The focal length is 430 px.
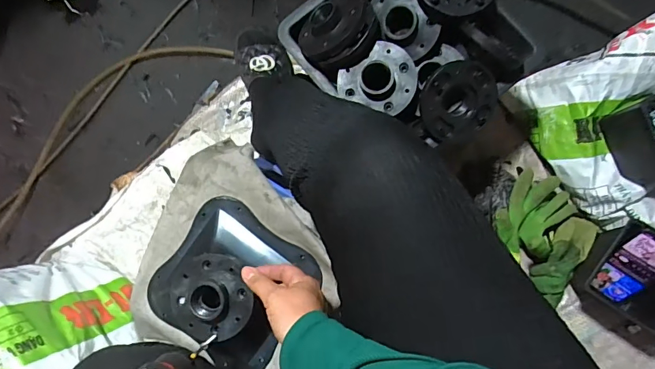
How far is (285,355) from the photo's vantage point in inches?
15.45

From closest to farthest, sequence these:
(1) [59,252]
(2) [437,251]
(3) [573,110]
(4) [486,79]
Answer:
(2) [437,251] → (4) [486,79] → (3) [573,110] → (1) [59,252]

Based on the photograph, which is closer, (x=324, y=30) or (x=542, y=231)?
(x=324, y=30)

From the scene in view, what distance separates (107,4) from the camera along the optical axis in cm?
87.1

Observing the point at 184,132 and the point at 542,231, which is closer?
the point at 542,231

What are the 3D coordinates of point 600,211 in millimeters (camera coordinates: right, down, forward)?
(442, 43, 698)

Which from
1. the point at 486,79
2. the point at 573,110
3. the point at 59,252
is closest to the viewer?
the point at 486,79

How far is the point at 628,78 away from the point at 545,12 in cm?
18.3

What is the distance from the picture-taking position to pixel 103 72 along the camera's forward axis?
33.87 inches

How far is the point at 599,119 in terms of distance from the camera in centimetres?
69.8

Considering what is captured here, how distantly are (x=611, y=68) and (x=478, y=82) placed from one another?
0.973ft

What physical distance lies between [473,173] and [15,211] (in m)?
0.884

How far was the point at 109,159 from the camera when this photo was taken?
34.13 inches

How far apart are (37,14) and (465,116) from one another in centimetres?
87.5

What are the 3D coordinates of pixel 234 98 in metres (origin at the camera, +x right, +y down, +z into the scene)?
(-0.180, -0.167, 0.837)

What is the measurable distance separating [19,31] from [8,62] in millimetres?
67

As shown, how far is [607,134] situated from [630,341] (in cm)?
34.6

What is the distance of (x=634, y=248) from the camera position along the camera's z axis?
64.0 cm

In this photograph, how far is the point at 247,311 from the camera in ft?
1.567

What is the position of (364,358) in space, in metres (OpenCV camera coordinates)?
(0.030, 0.141, 0.350)

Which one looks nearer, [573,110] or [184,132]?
[573,110]

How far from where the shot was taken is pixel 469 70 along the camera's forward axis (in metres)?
0.517

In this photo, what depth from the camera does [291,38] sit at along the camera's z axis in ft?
1.885
